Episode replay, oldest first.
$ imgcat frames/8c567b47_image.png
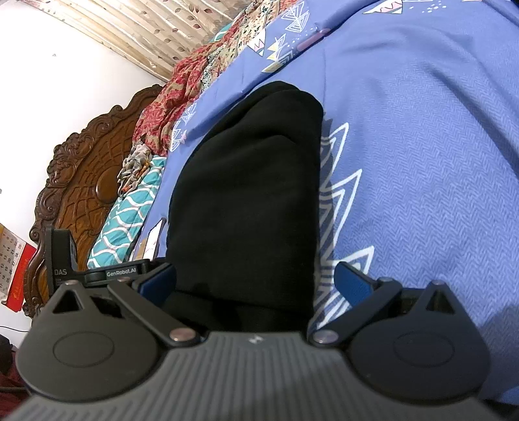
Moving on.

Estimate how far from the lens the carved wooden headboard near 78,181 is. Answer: 100.0cm
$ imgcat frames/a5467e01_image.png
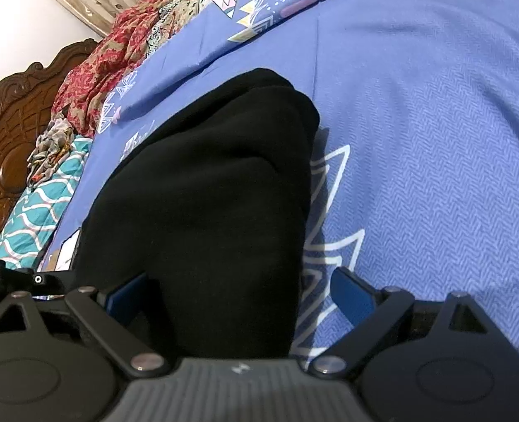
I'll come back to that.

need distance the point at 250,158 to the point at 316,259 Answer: 6.1cm
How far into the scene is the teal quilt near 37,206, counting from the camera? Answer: 72.0cm
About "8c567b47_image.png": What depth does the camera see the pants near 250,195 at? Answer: 16.4cm
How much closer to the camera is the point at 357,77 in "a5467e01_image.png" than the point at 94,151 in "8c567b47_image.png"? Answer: 87.7cm
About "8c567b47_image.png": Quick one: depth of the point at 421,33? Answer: 14.1cm
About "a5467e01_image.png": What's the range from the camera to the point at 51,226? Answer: 71.9cm
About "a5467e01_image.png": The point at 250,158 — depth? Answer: 15.0cm
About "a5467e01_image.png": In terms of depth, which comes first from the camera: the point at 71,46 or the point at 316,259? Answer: The point at 316,259
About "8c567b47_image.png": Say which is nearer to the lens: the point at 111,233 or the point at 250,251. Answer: The point at 250,251
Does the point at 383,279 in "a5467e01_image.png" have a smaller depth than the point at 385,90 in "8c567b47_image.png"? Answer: Yes
